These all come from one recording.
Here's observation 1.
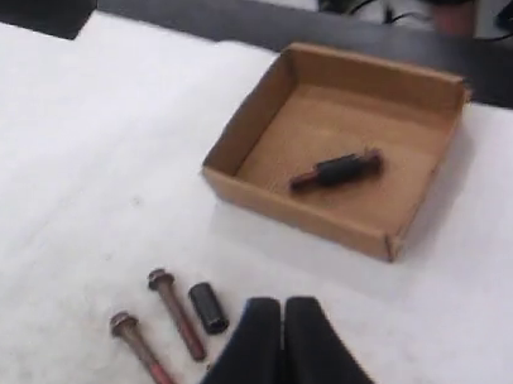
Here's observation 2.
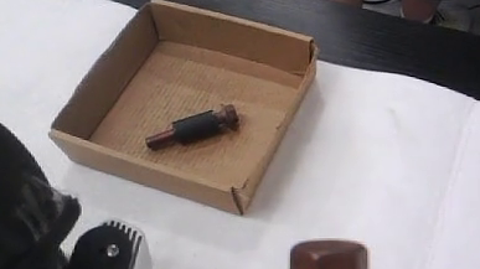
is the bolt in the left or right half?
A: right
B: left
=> A
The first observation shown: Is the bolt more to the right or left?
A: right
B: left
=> B
